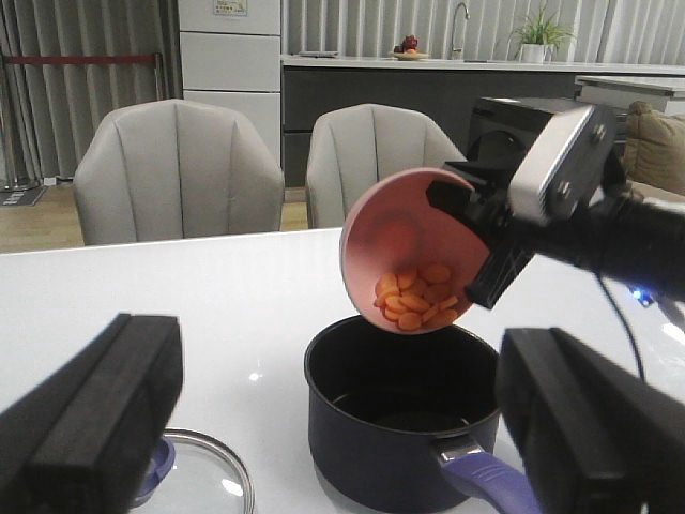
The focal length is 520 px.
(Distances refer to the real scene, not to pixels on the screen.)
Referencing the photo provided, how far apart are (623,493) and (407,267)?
0.388 metres

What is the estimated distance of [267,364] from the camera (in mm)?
576

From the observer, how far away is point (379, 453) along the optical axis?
1.240 ft

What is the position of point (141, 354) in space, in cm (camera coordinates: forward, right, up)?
(9.0, -3.4, -2.1)

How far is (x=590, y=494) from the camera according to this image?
0.072 metres

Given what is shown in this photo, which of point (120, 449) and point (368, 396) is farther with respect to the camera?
point (368, 396)

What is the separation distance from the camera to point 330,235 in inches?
37.43

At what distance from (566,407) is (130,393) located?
2.65 inches

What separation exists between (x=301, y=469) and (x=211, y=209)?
3.290 ft

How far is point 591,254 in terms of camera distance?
0.335 meters

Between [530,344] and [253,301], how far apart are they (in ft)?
2.090

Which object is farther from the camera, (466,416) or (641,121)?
(641,121)

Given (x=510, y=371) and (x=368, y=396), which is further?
(x=368, y=396)

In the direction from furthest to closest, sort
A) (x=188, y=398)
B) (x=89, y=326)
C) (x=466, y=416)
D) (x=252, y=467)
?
(x=89, y=326) → (x=188, y=398) → (x=466, y=416) → (x=252, y=467)

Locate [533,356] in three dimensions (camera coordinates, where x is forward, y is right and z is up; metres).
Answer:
(0.093, 0.034, -0.022)

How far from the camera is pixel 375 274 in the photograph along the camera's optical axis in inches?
17.66

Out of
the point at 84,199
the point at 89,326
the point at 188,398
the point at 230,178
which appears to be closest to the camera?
the point at 188,398

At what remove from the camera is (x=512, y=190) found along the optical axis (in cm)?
30.5

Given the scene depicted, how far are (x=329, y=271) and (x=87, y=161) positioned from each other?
2.340 ft

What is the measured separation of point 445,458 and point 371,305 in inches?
4.94

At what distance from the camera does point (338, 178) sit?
1.400 meters

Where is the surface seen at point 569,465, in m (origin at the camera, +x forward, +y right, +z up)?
(0.076, 0.033, -0.033)

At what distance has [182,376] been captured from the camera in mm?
106
